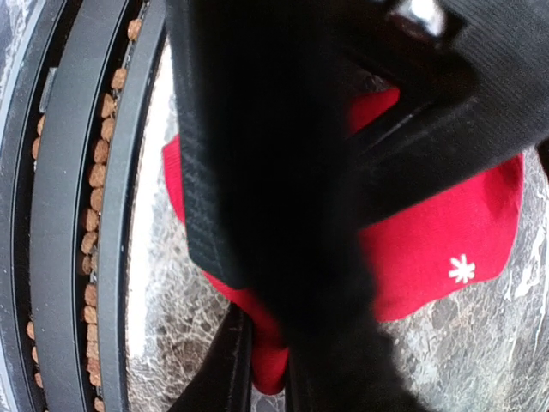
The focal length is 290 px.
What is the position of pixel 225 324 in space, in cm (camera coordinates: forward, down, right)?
(6.3, 2.7, -0.9)

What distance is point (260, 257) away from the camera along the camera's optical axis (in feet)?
0.21

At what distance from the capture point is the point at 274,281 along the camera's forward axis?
0.224 feet

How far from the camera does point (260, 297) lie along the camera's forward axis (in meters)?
0.07

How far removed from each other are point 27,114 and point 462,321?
0.20 m

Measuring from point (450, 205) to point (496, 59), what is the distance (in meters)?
0.08

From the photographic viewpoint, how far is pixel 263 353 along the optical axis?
0.235ft

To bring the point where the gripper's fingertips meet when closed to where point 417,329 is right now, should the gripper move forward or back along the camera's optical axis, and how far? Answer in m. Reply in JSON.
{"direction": "forward", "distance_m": 0.025}

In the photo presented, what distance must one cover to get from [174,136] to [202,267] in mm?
46

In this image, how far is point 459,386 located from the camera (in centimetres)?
11.3

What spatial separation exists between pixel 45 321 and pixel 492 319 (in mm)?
205

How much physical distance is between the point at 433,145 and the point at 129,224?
8.7 cm

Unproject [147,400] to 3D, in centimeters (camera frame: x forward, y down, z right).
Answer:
(9.1, 7.5, -4.6)

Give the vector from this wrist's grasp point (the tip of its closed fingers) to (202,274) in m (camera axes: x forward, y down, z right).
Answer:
(0.012, -0.008, -0.022)

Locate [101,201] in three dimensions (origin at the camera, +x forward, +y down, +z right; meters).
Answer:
(0.087, -0.002, -0.054)

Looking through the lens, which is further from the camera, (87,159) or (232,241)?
(87,159)

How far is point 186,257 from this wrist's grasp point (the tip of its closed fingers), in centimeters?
3.2

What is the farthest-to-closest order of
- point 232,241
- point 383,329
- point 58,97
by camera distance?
point 383,329
point 58,97
point 232,241

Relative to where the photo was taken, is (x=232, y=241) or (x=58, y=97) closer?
(x=232, y=241)

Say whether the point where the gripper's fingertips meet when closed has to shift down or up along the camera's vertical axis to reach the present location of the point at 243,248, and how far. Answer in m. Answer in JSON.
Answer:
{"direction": "up", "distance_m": 0.021}

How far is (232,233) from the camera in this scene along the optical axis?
0.198 ft

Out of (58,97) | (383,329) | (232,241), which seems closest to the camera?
(232,241)

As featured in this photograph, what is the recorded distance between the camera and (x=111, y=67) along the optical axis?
0.09 m

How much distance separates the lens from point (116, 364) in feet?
0.29

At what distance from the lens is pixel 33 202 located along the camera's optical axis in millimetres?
82

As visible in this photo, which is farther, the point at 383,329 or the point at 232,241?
the point at 383,329
